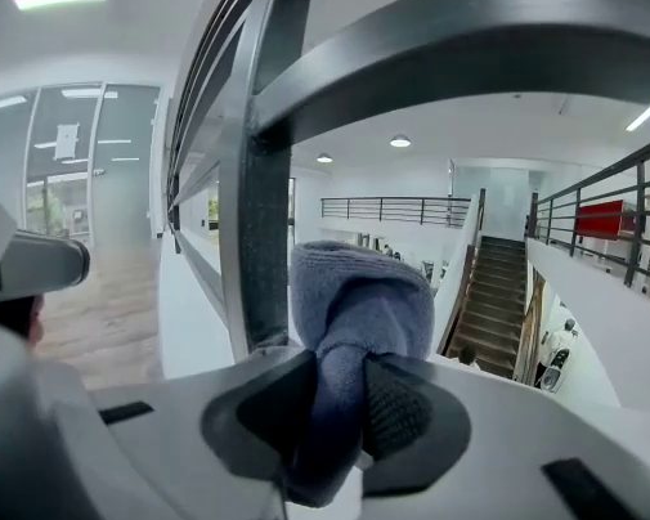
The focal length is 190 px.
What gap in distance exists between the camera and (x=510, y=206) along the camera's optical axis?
481.5 centimetres

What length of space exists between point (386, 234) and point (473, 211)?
353.1 cm

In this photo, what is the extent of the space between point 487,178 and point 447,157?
71.82 inches

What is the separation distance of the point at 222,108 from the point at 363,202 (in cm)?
583.0

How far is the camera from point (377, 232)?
718.0 centimetres

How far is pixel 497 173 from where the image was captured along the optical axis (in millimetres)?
5000

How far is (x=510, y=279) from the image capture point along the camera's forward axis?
3.29 m

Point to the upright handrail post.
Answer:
[264,228]

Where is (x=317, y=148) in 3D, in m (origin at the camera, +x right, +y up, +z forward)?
(-0.331, 4.281, 6.896)

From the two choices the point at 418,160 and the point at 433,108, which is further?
the point at 418,160

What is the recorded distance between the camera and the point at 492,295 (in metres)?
3.30

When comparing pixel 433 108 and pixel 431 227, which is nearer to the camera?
pixel 433 108

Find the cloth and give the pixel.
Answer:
(358,296)

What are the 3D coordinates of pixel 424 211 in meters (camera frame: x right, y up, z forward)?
(3.235, 1.582, 5.831)

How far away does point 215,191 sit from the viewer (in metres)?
6.18

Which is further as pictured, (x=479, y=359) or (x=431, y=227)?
(x=431, y=227)

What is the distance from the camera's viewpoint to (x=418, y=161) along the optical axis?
5818mm

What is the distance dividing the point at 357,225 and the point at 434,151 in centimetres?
398.4

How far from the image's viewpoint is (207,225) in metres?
6.12
